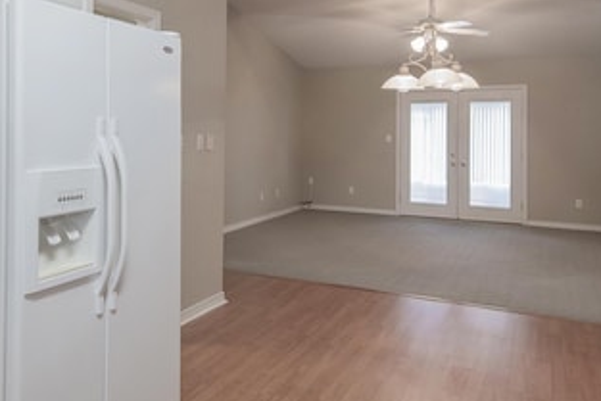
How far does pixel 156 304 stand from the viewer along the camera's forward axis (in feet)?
7.12

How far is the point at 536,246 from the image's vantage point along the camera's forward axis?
668 centimetres

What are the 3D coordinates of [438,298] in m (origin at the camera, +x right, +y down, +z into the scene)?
(1.09, 0.77, 4.59)

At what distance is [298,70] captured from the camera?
29.8ft

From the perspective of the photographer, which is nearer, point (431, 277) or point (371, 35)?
point (431, 277)

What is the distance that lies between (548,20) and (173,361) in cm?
617

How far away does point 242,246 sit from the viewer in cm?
640

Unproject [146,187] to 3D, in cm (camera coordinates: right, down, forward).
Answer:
(-62, -6, 207)

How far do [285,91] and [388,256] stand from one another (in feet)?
12.2

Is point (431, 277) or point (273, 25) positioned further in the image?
point (273, 25)

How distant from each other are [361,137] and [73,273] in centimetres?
760

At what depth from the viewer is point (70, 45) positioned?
1624 mm

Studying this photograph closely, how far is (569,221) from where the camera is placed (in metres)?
8.03

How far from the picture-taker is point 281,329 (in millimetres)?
3796

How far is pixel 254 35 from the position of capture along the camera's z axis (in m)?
7.54

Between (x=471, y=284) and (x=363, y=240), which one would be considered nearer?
(x=471, y=284)

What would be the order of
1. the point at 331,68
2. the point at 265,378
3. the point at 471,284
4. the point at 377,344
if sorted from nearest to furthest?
the point at 265,378 < the point at 377,344 < the point at 471,284 < the point at 331,68

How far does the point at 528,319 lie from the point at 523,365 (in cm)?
87

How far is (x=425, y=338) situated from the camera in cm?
373

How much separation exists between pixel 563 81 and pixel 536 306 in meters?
4.57

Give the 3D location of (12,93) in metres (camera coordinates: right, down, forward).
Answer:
(-0.85, -0.32, 1.46)

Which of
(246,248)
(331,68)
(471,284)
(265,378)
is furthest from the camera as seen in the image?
(331,68)

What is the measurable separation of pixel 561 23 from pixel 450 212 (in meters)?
3.14
